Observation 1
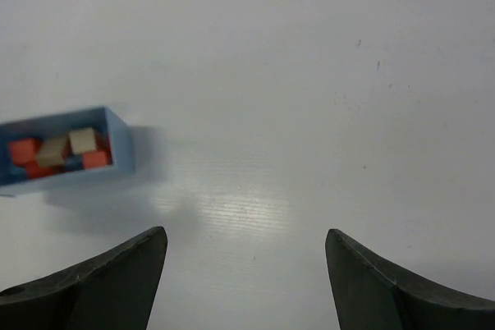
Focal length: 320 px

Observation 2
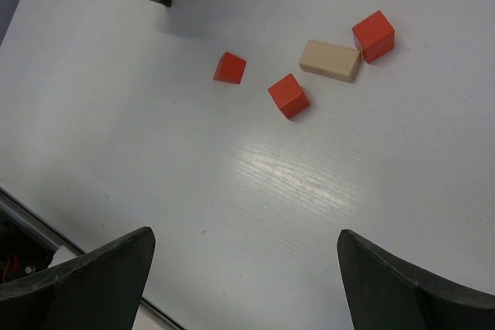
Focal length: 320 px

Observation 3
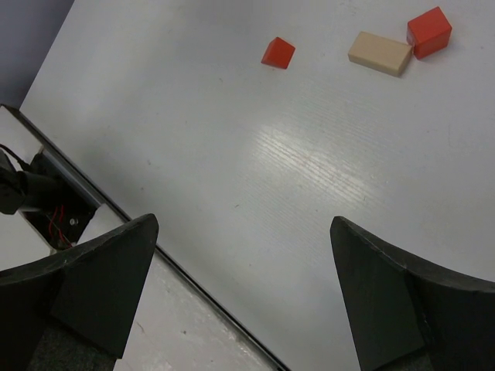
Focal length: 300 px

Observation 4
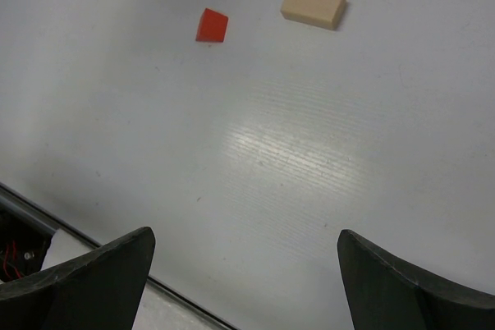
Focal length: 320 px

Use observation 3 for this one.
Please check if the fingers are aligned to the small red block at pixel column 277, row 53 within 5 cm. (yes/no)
no
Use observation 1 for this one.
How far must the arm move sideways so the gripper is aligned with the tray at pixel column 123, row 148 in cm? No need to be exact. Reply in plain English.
Just about 16 cm to the left.
